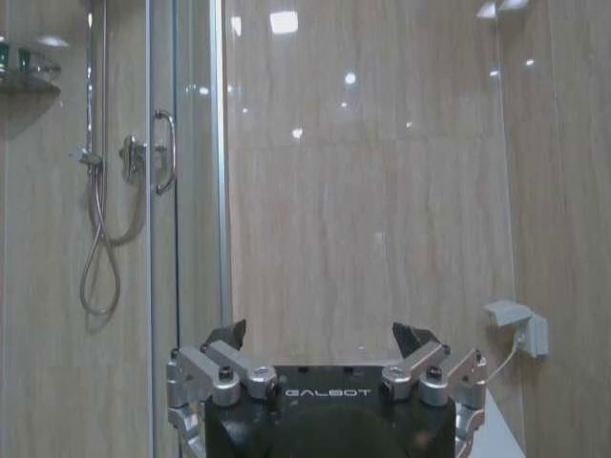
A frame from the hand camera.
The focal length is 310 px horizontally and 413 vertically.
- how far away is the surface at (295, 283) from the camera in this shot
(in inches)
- 45.0 inches
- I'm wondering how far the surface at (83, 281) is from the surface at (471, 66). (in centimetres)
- 156.2 centimetres
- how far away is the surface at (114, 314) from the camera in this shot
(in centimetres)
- 112.5 centimetres
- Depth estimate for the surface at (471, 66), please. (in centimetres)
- 118.9 centimetres
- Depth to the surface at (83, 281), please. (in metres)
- 1.133 metres
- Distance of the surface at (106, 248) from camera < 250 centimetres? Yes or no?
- yes
